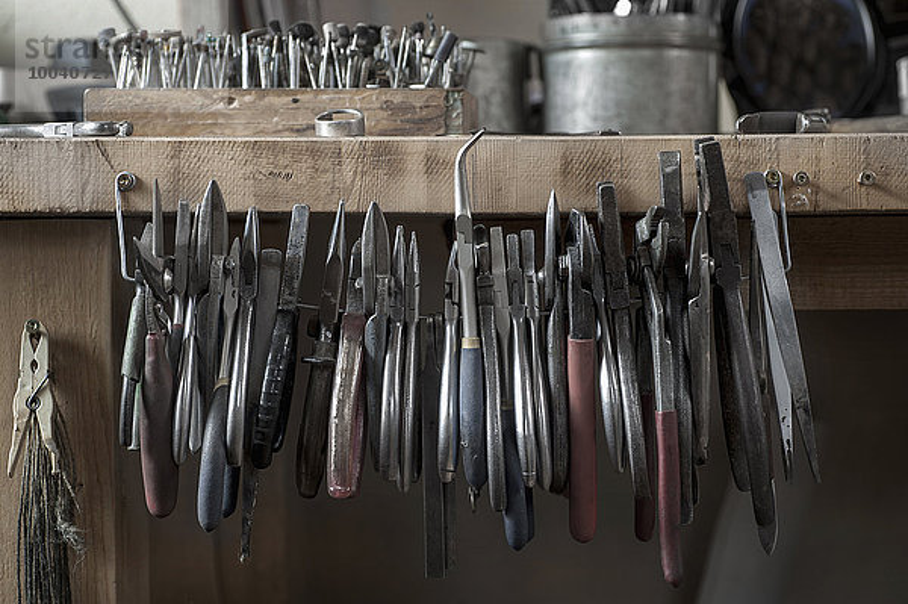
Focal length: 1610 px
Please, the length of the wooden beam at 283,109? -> 7.6 in.
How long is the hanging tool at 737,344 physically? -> 7.0 in.
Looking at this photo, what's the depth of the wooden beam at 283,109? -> 31.0 in.
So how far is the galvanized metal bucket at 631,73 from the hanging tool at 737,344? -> 12.2 in.
